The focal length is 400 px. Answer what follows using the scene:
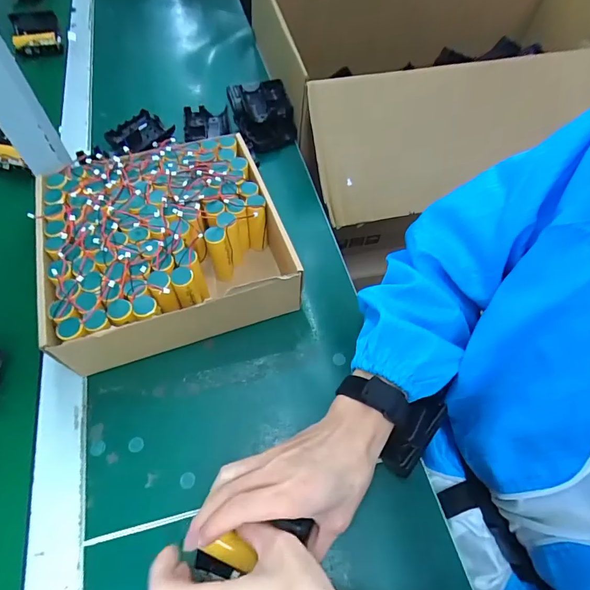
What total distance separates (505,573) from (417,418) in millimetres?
181

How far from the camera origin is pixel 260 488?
11.01 inches

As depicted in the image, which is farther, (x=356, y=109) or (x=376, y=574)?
(x=356, y=109)

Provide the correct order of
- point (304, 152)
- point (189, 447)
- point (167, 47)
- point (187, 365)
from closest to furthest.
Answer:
point (189, 447) → point (187, 365) → point (304, 152) → point (167, 47)

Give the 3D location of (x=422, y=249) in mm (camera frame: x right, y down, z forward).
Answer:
(114, -41, 352)

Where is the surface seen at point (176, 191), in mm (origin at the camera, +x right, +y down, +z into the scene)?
(-130, -114, 438)

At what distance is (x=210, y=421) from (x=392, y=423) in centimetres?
17.2

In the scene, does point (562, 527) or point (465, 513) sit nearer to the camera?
point (562, 527)

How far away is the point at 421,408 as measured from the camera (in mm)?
343

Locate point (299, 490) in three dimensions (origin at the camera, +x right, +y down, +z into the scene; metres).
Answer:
(0.003, 0.135, 0.274)

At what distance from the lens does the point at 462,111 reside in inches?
22.70

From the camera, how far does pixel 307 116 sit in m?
0.54

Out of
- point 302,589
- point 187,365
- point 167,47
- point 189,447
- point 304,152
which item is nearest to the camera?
point 302,589

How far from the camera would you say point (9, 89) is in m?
0.40

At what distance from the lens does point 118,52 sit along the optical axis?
34.71 inches

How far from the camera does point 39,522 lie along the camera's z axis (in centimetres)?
33.3

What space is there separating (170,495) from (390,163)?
0.55 meters

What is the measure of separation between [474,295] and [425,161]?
38.2 cm

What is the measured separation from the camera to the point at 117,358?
0.40 metres

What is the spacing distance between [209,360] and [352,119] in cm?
37.8

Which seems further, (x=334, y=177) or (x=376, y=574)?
(x=334, y=177)

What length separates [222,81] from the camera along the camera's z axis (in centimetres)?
88.3

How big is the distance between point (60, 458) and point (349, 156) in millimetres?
527
